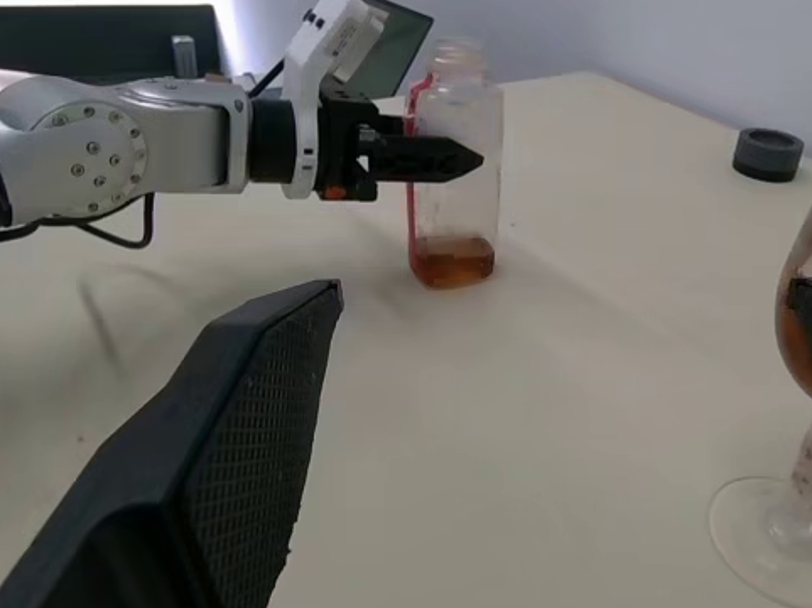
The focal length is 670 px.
(1) With y measured downward from the top of the image, whose center has the higher y number, the drink @ 443,262 or the small dark cap @ 768,154?
A: the small dark cap
B: the drink
Solution: B
(2) If I put my fingers on the right side of the small dark cap @ 768,154, from the camera's view, are they between the small dark cap @ 768,154 and the drink @ 443,262?
A: yes
B: no
Solution: B
(3) Which side of the small dark cap @ 768,154 is the bottle @ 453,217 on, right or left?
A: left
B: right
Solution: A
(4) Would a student be correct in claiming the camera is closer to the small dark cap @ 768,154 than to the bottle @ 453,217?
A: yes
B: no
Solution: B
(5) Sweeping your gaze down the frame from its upper edge, which would you notice first, the small dark cap @ 768,154 or the drink @ 443,262?
A: the drink
B: the small dark cap
Solution: B
